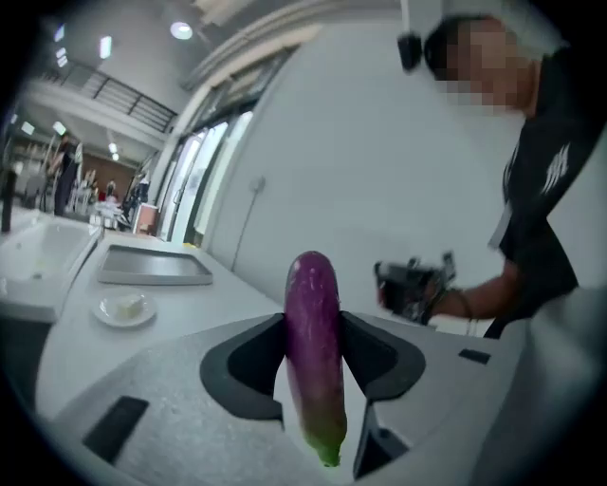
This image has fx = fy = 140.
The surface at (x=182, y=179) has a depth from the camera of 189 cm.
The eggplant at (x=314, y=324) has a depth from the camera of 8 cm.
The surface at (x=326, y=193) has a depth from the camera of 63 cm.
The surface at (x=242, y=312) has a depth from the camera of 39 cm.
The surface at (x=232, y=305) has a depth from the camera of 41 cm.
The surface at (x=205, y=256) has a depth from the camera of 76 cm.
